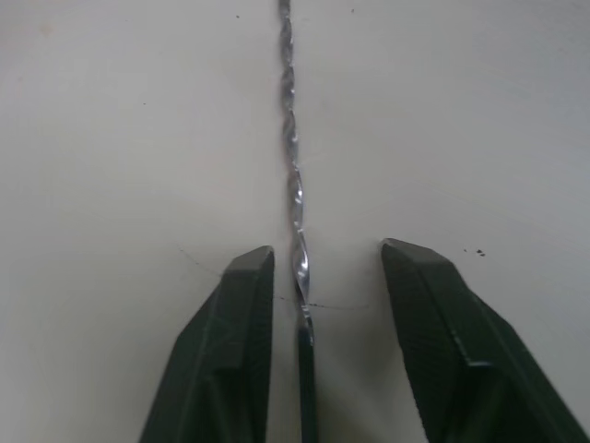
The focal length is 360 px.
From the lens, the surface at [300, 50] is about 13 cm away.
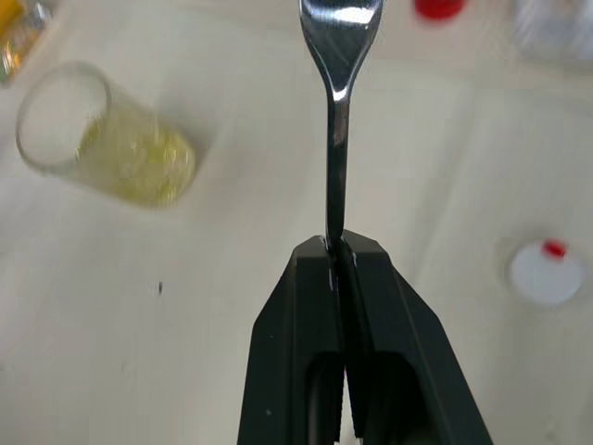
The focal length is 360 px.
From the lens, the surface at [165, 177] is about 26 cm away.
